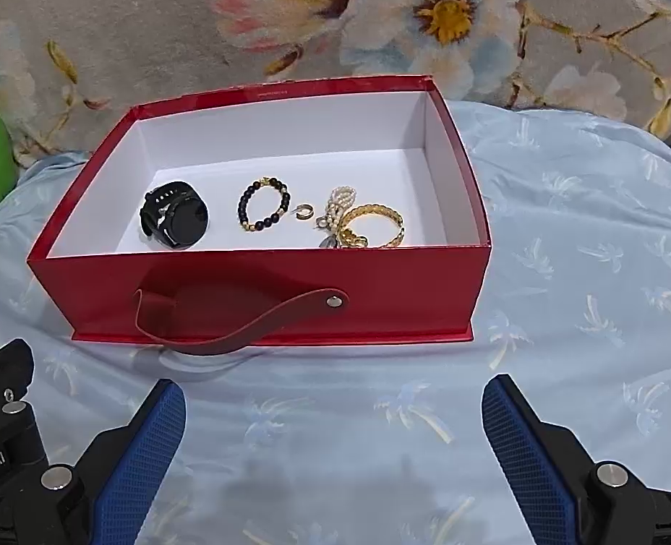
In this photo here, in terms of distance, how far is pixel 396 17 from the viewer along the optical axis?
0.441m

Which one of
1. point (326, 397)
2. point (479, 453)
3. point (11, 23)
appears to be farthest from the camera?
point (11, 23)

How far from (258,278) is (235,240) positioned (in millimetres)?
139

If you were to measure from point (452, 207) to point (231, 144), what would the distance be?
25.6cm

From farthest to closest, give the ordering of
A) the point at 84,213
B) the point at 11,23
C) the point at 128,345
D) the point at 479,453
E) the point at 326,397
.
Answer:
the point at 11,23 → the point at 84,213 → the point at 128,345 → the point at 326,397 → the point at 479,453

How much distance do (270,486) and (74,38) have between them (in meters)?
0.536

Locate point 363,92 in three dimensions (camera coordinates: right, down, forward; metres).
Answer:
(0.028, -0.182, 0.429)

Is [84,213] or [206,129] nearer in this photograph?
[84,213]

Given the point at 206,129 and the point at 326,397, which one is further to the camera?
the point at 206,129

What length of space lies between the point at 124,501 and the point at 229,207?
382 millimetres

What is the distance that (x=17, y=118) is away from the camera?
0.515 m

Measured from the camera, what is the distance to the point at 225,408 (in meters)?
0.281

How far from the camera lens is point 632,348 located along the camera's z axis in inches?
11.55

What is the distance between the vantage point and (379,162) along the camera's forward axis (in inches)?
18.24

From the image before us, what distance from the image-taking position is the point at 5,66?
443 millimetres

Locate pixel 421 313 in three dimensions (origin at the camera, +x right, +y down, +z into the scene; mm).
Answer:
(59, 28, 300)

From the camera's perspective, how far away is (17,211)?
47.7 cm

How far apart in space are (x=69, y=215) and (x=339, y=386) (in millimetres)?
264

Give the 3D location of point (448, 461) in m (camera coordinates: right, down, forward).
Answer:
(0.068, 0.114, 0.247)

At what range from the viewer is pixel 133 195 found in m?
0.445

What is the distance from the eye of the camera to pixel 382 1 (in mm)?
426

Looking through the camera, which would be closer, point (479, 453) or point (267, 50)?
point (479, 453)

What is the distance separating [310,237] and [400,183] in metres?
0.112
